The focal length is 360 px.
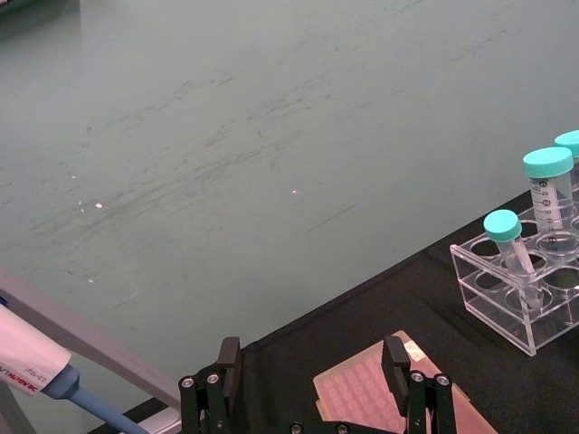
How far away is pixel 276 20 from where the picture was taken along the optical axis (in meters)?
0.610

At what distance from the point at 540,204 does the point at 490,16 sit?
0.580 metres

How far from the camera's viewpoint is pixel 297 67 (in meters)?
0.635

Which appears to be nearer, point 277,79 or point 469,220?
point 277,79

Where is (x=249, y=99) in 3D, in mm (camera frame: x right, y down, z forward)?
(-74, -197, 626)

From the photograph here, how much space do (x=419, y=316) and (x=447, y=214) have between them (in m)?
0.433

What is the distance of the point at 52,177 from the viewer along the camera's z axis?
1.880 ft

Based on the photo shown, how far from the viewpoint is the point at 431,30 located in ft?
2.235

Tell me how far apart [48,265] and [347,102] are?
597 mm

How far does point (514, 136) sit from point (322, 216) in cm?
47.7

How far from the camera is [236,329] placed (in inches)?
27.40

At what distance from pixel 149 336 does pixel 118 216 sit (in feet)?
0.753

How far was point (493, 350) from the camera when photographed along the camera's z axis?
1.148ft

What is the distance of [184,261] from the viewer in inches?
25.46

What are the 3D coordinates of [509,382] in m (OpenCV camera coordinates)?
(0.197, 0.154, 0.318)

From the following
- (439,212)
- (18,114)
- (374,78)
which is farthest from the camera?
(439,212)

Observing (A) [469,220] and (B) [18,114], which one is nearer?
(B) [18,114]

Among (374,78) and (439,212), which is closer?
(374,78)

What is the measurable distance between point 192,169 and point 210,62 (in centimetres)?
18.3

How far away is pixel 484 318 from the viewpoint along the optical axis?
0.381 m

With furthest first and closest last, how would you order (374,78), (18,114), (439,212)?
(439,212)
(374,78)
(18,114)

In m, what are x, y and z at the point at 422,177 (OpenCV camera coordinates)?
(0.278, -0.072, 0.750)

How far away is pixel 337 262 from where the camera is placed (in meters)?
0.734
